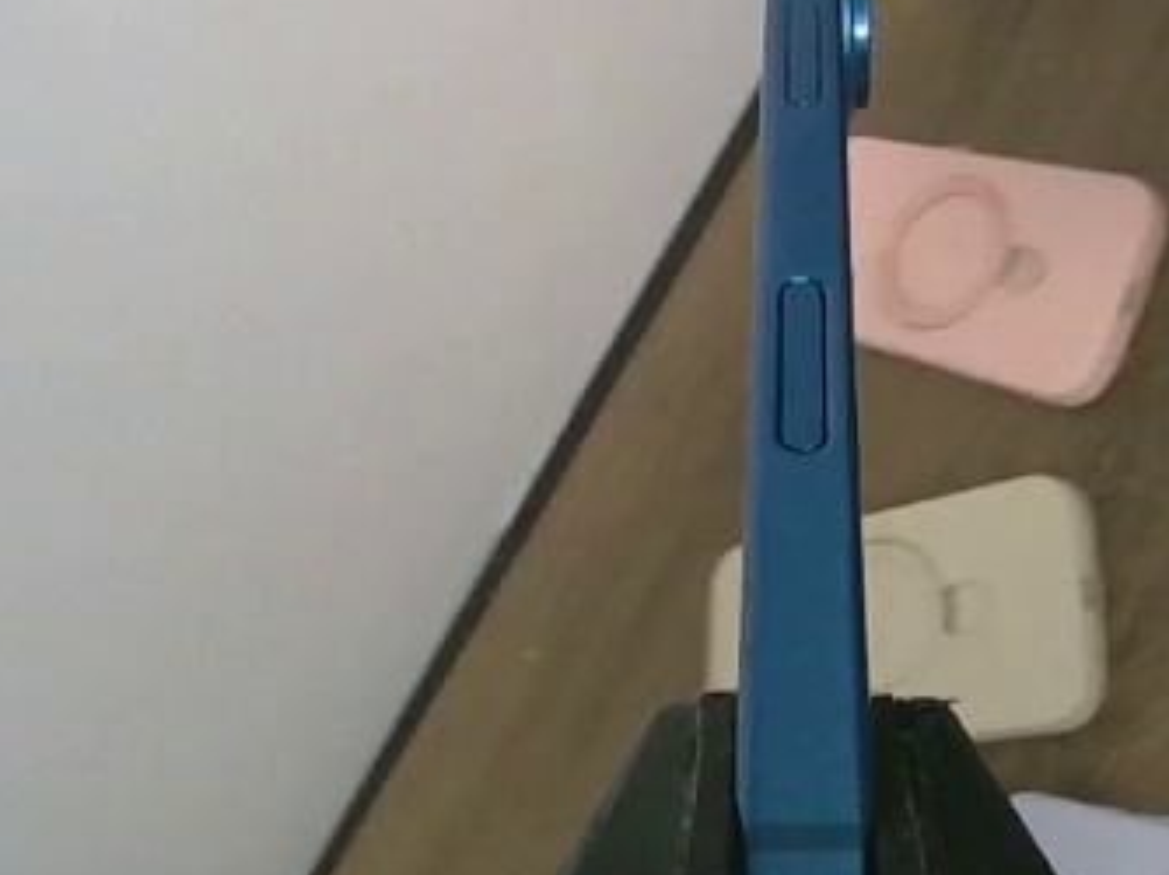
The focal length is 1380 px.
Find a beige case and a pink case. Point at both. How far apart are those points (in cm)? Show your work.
Beige case: at (978, 575), depth ~ 42.6 cm
Pink case: at (1002, 274), depth ~ 45.8 cm
Offset across the image ~ 9.4 cm
Depth offset = 45.8 - 42.6 = 3.2 cm
Distance = sqrt(offset across the image**2 + depth offset**2) = sqrt(9.4**2 + 3.2**2) = 9.9 cm
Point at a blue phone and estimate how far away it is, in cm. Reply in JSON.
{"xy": [799, 722], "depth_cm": 7.9}
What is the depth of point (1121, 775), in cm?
38.5
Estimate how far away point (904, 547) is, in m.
0.448
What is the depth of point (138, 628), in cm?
56.2
